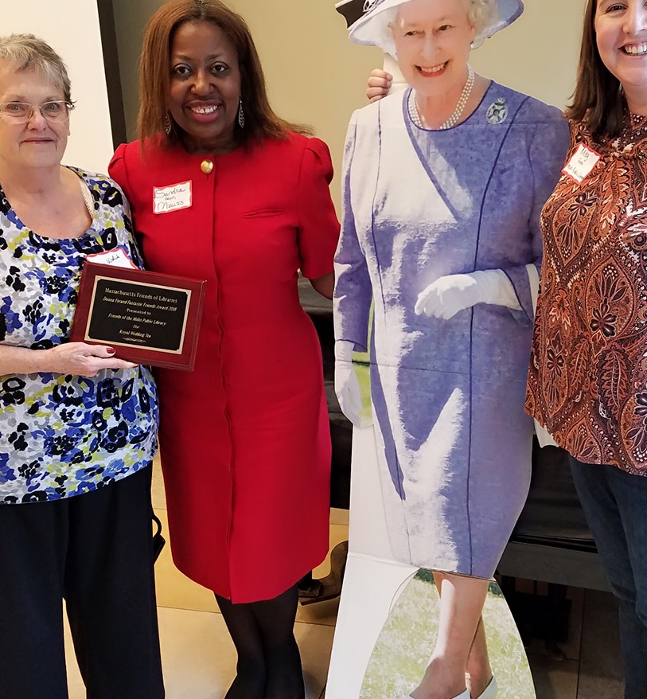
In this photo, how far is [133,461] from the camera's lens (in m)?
1.61

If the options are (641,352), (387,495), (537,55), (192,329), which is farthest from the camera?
(537,55)

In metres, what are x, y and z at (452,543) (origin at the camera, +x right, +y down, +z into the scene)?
(0.28, 0.42, 1.78)

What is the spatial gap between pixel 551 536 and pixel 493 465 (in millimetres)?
256

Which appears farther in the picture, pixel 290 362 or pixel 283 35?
pixel 283 35

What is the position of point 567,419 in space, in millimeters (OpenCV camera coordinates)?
(424, 123, 1410)

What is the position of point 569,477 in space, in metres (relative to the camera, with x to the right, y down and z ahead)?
(0.54, 0.28, 1.76)

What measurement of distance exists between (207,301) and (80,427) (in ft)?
1.13

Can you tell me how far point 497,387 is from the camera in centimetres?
166

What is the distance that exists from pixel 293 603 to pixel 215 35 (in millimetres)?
1241

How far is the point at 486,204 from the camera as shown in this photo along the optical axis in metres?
1.57

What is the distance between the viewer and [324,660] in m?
2.18

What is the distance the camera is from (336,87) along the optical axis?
3050mm

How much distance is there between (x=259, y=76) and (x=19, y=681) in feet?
4.22

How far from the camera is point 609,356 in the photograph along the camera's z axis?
1.30 meters

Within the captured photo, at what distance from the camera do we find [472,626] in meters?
1.81

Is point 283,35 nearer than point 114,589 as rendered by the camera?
No

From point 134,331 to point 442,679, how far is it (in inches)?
41.5

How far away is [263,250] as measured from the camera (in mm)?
1623

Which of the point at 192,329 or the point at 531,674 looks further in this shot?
the point at 531,674

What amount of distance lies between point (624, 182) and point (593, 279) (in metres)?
0.15

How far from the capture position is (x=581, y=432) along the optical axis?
1.37 metres

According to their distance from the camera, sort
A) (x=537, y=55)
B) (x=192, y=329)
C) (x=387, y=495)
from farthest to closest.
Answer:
(x=537, y=55), (x=387, y=495), (x=192, y=329)
